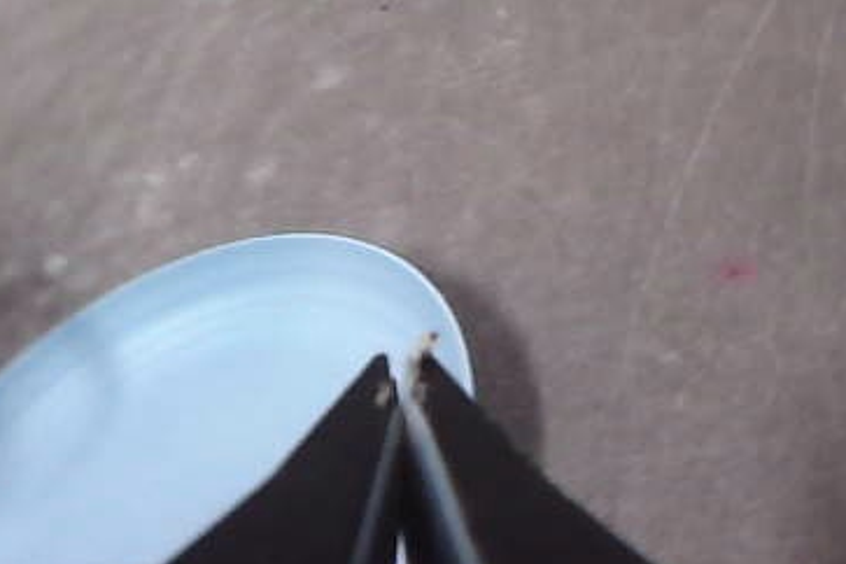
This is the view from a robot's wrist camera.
Q: How far in front of the tool tip does the blue plate at x=154, y=427 sit along the approach axis, ignoring sideways offset (centimeters)?
A: Approx. 17 cm
Q: The gripper should point straight at the blue plate at x=154, y=427. How far must it move in each in-plane direction (centimeters)?
A: Left 8 cm / down 12 cm
